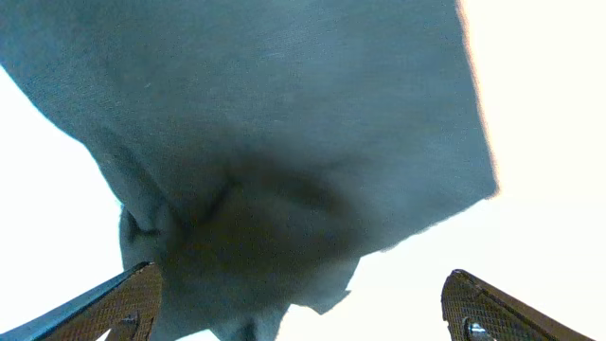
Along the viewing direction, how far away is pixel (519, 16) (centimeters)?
Somewhere near 29 cm.

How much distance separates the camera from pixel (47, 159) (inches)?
9 in or so.

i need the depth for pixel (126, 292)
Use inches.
I'd estimate 3 in.

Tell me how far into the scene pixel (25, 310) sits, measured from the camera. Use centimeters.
Roughly 25 cm from the viewpoint.

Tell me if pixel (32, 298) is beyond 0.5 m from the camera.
No

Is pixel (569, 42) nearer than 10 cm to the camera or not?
No

